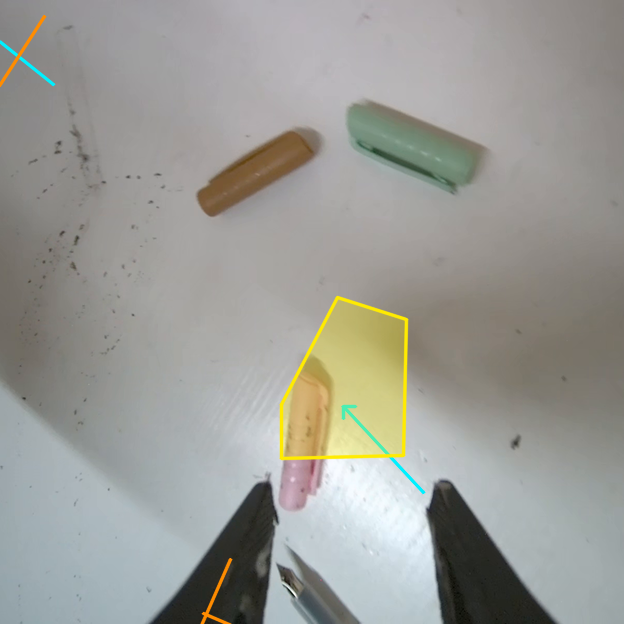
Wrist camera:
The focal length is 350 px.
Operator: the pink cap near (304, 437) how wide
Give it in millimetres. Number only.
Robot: 18
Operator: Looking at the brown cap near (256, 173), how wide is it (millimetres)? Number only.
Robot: 17
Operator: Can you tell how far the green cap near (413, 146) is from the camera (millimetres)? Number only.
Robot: 144
